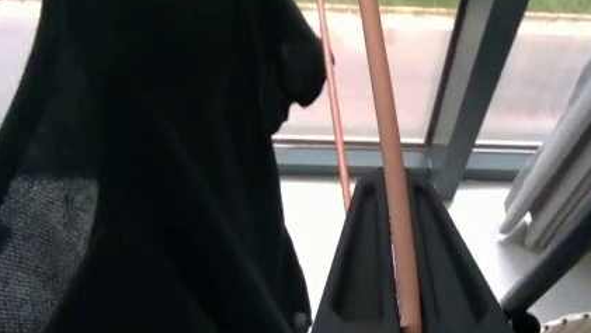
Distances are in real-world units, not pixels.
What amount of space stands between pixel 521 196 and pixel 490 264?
0.21 m

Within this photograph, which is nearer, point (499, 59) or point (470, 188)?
point (499, 59)

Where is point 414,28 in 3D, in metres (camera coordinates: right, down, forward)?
(0.274, -0.313, 1.033)

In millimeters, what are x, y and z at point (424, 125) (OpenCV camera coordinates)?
(374, -117, 1285)

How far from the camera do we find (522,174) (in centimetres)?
112.8

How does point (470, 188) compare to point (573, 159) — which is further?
point (470, 188)

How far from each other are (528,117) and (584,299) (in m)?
0.51

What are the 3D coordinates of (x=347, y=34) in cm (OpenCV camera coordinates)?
(12.5, -30.7, 107.7)

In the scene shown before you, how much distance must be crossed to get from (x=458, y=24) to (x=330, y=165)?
53.1 centimetres

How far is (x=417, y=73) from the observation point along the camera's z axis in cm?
114.0

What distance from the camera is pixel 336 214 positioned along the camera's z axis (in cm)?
129.5

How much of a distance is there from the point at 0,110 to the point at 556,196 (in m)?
1.52

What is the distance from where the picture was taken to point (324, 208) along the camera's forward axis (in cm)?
130.4

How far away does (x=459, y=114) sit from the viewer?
1.02 m

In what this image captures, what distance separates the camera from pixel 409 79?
1.16 m

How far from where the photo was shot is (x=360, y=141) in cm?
136.6

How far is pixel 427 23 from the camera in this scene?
3.340 ft

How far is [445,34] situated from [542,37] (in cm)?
21.3

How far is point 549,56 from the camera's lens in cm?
101.2

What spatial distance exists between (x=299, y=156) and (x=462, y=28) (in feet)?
1.90
